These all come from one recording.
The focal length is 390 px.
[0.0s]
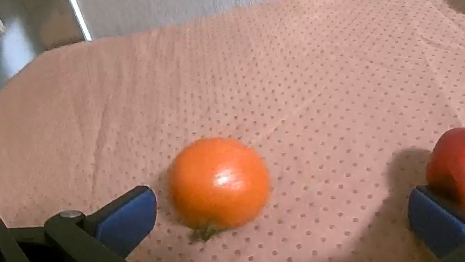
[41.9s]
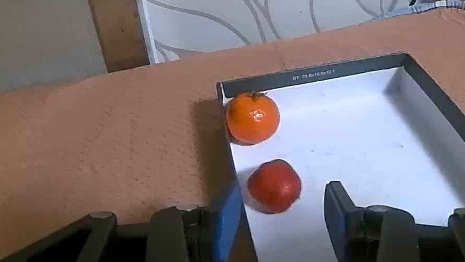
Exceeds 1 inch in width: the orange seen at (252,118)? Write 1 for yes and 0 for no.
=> 1
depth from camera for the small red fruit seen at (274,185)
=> 9.6 inches
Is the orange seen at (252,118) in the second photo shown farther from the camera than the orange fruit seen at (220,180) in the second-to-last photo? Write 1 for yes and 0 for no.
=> 1
